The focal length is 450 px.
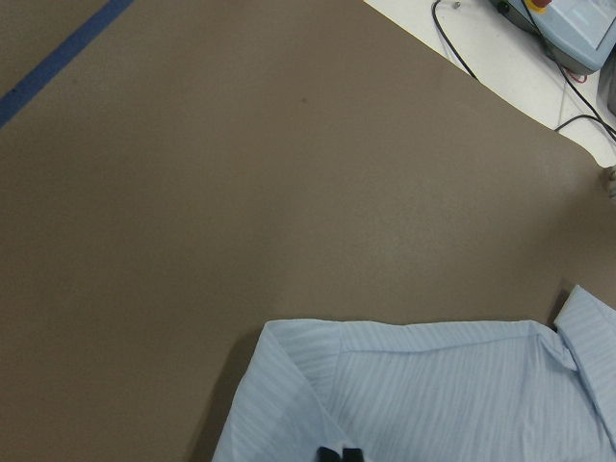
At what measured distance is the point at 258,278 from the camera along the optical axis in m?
0.23

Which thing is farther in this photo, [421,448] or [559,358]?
[559,358]

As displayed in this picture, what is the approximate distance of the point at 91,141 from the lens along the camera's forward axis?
22.5 centimetres

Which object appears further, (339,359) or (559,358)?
(559,358)

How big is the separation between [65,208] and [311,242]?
0.12 m

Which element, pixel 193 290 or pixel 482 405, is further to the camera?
pixel 482 405

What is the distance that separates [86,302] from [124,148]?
8.1cm

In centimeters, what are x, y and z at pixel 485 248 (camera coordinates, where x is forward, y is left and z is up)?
(29.9, -11.8, -1.0)

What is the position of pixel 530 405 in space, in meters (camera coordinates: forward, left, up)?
(0.267, -0.133, -0.103)

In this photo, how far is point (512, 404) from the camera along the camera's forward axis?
0.26 metres

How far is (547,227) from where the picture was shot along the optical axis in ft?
1.08

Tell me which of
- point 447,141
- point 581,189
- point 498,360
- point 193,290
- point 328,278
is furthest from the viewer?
point 581,189

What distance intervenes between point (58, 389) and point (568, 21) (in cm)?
70.0

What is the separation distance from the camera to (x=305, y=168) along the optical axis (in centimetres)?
26.8

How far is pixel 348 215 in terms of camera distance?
0.27 m

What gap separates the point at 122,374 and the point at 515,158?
1.003ft

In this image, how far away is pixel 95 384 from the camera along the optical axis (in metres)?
0.19

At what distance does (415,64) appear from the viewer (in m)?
0.34

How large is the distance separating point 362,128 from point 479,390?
0.18 meters

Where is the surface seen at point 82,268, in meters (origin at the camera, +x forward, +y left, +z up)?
(0.203, 0.103, -0.016)

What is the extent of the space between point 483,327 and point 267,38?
22.9 cm

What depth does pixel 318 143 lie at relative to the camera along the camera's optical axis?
0.911ft

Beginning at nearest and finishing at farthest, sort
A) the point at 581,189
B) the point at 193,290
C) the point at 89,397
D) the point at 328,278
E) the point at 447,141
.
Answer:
the point at 89,397 < the point at 193,290 < the point at 328,278 < the point at 447,141 < the point at 581,189
